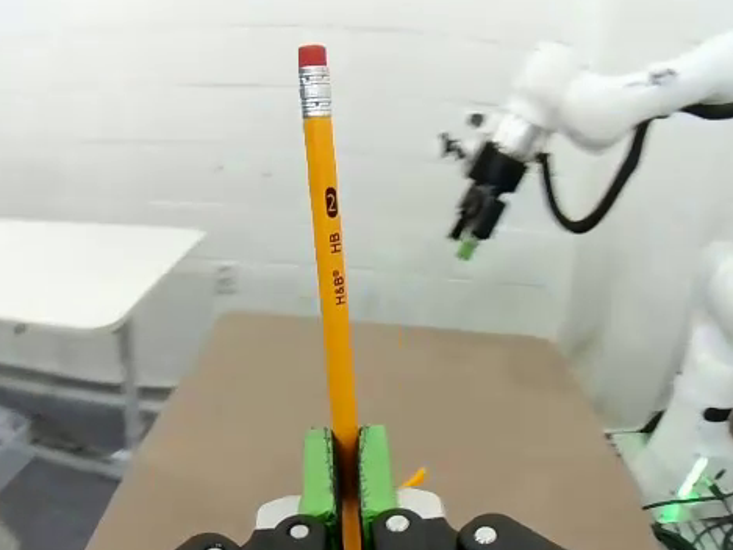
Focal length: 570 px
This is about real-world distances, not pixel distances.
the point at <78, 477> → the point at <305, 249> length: 111.9 centimeters
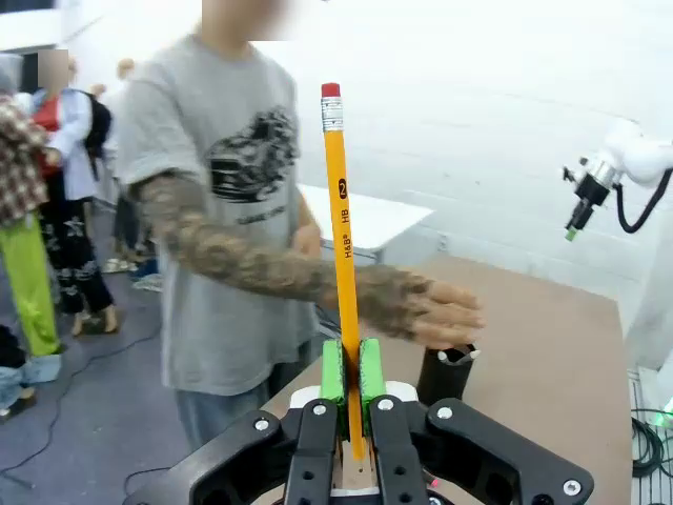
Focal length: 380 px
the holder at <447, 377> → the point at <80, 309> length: 233.8 centimeters
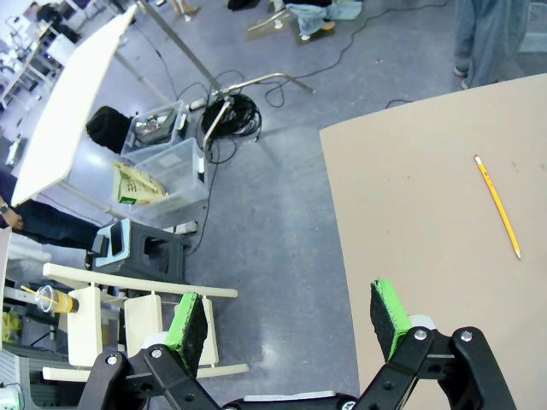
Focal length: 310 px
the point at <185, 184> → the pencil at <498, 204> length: 179.8 centimeters
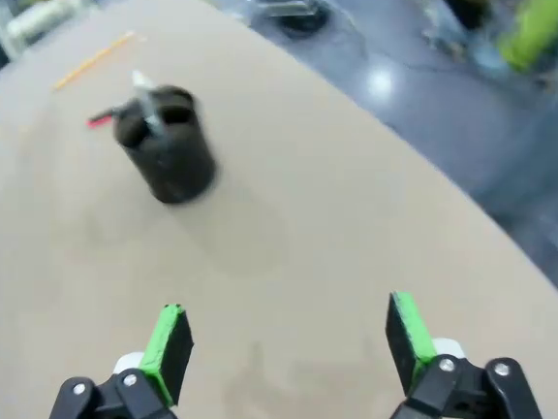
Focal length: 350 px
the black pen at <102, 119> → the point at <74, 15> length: 175.3 centimeters
